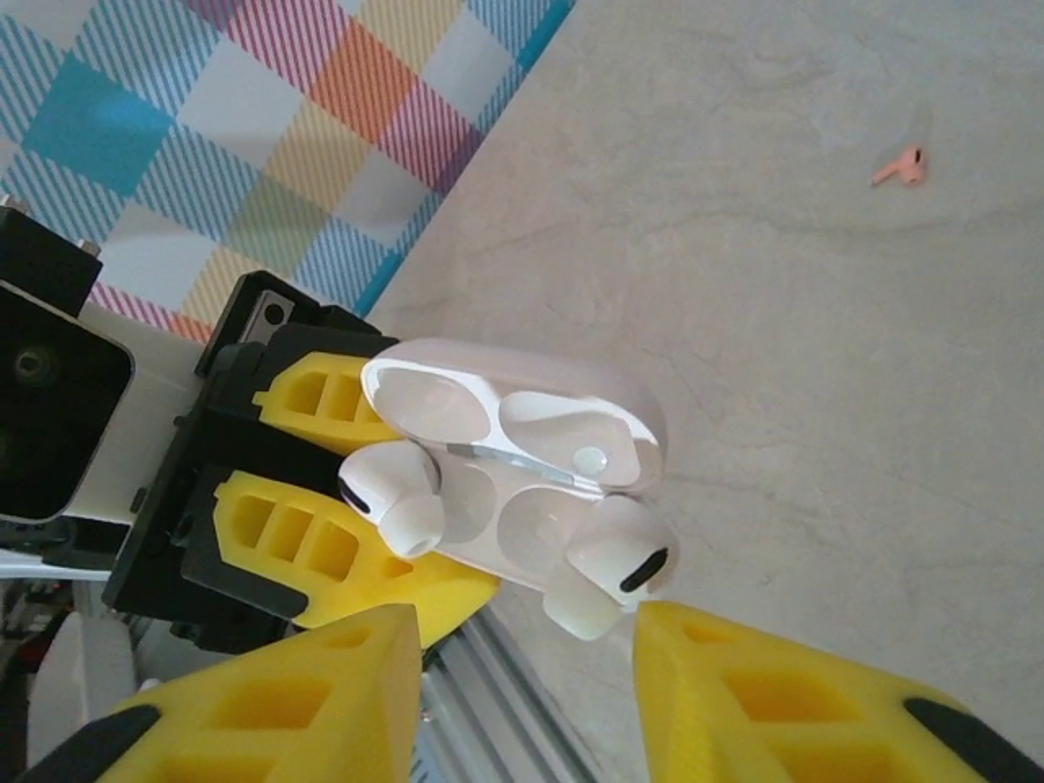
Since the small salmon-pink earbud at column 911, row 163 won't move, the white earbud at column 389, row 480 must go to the right in the image to meet it.
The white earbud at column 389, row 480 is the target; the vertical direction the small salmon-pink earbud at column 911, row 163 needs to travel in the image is down.
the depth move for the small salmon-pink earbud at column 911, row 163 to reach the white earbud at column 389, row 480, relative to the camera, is closer
